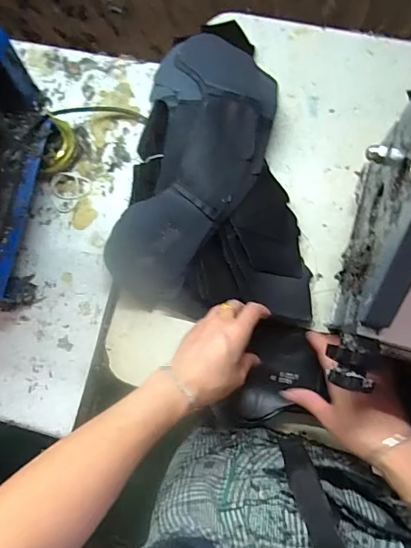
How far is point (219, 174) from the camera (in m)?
0.489
